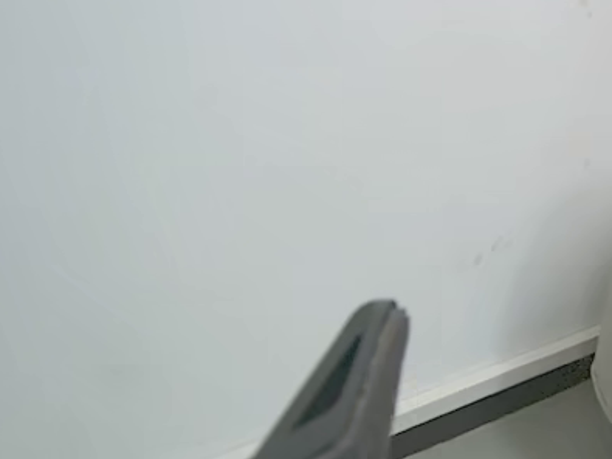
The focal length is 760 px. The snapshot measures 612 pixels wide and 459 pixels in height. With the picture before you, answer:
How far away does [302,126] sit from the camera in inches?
20.57

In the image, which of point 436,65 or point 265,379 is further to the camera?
point 265,379

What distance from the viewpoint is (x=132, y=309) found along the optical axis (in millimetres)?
543

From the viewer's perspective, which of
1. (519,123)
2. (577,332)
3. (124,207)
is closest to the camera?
(124,207)

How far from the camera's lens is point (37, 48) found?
1.465ft

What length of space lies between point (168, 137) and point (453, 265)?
0.258 meters

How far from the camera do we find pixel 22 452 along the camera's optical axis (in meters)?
0.564

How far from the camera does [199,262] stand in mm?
543

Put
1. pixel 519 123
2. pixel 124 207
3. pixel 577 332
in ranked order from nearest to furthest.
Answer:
pixel 124 207 < pixel 519 123 < pixel 577 332

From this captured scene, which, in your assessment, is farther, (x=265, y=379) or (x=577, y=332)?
(x=577, y=332)

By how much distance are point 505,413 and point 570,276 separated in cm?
16.2

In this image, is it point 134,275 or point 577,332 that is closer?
point 134,275

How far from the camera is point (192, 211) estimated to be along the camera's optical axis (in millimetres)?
523

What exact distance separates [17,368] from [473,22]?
1.213 feet

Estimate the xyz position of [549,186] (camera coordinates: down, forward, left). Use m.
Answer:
(-0.039, 0.633, -0.206)

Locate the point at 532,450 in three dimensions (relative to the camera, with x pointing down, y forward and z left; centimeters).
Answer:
(21.9, 71.5, -21.6)

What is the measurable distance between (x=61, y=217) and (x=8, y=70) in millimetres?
90

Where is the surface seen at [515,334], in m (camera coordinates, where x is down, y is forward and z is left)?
(0.101, 0.712, -0.197)

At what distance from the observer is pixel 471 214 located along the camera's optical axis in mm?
614

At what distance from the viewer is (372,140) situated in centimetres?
54.6

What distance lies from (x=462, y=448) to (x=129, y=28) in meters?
0.483

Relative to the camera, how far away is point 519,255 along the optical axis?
66.0cm

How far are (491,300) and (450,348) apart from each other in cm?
5.9
